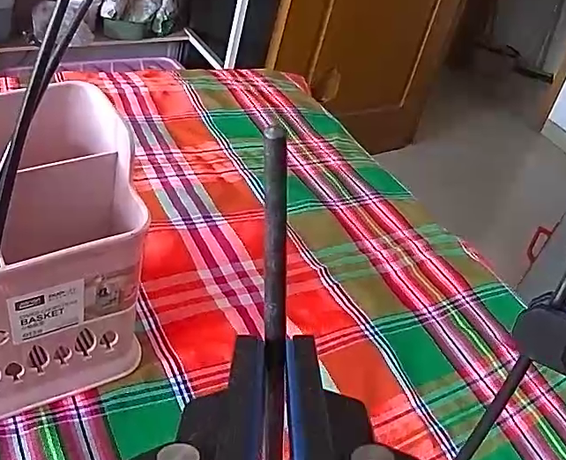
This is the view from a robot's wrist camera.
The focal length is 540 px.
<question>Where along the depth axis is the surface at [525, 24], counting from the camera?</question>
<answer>10.9 feet</answer>
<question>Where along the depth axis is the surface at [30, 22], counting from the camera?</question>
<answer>4.3 feet</answer>
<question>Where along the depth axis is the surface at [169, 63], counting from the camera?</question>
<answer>4.8 feet</answer>
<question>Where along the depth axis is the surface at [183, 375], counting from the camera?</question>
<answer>1.0 feet</answer>
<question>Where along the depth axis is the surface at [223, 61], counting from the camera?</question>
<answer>4.5 feet</answer>
